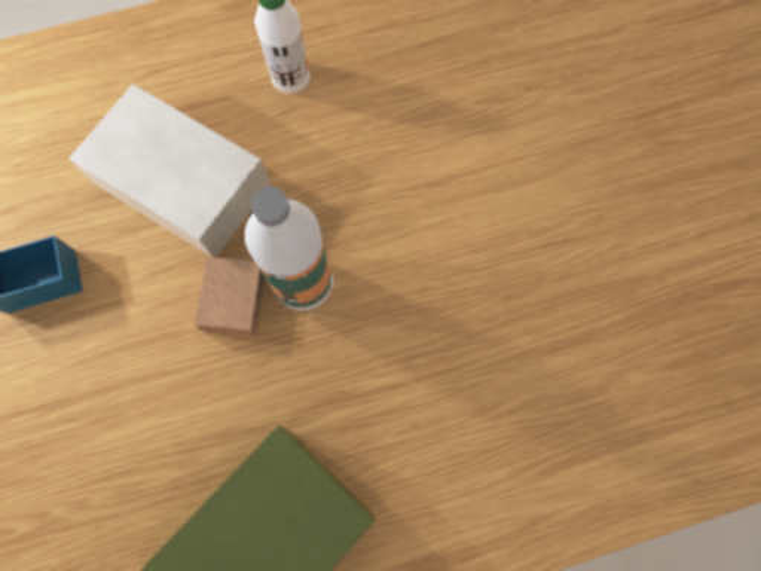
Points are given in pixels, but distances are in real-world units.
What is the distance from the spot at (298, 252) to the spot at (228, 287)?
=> 17 cm.
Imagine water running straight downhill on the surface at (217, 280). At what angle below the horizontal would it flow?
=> 0 degrees.
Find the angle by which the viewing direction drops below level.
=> 73 degrees.
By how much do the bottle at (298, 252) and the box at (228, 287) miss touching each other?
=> 1 cm.
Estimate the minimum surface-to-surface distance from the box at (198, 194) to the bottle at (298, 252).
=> 7 cm.
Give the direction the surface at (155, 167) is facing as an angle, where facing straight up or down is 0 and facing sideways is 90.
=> 0 degrees.
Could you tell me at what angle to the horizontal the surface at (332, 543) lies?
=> 0 degrees.
